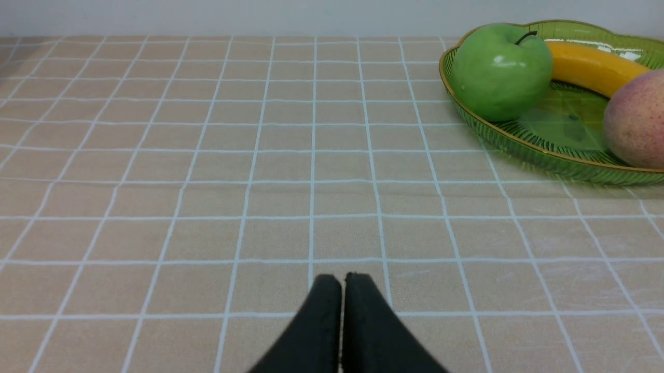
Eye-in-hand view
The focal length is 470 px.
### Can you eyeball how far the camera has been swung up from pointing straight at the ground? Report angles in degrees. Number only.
50

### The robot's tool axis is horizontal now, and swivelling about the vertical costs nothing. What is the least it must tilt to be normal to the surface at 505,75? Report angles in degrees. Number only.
26

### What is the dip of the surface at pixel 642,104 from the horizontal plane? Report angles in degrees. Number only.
57

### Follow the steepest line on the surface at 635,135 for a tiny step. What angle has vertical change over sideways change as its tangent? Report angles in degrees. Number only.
89

